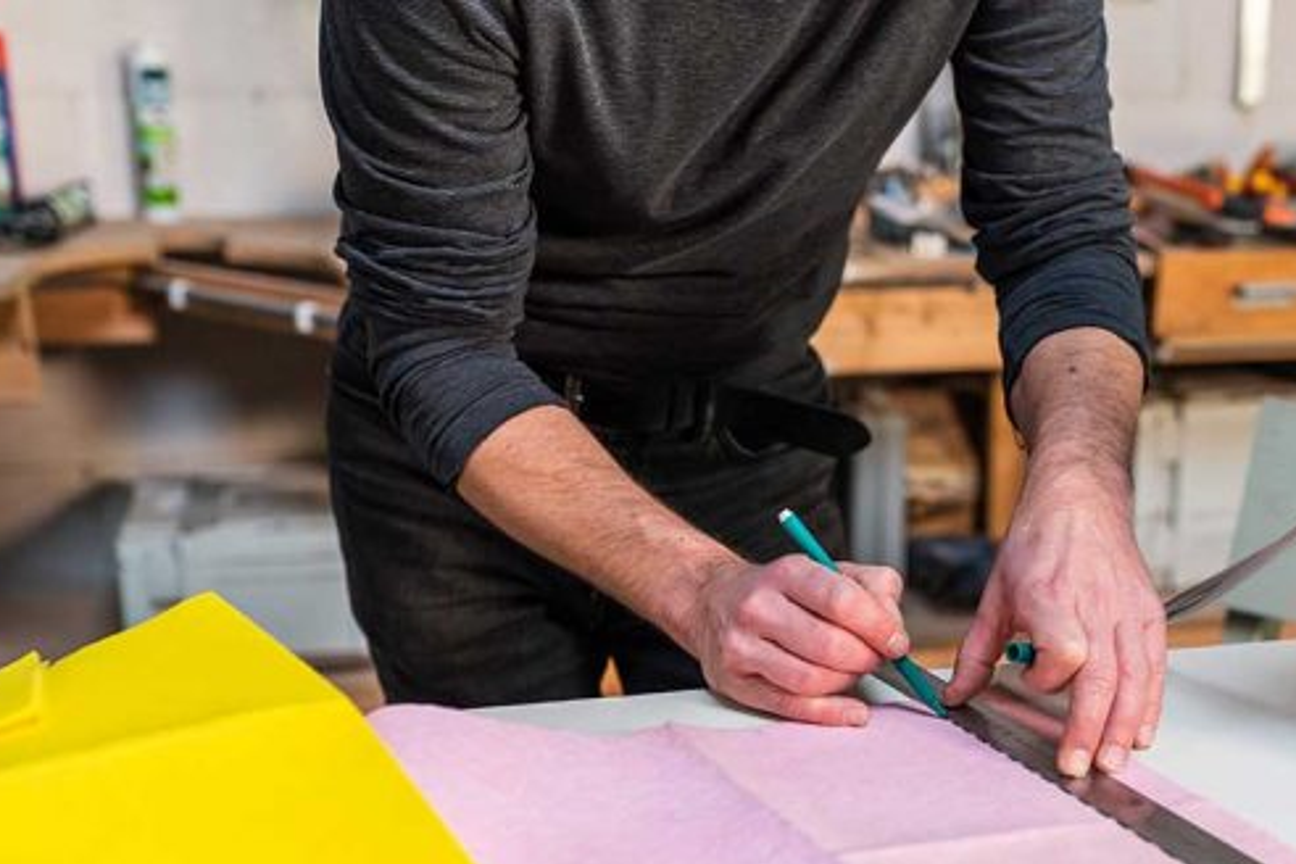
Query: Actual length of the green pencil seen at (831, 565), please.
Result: roughly 0.5 feet
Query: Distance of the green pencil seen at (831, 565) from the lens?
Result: roughly 6.3 feet
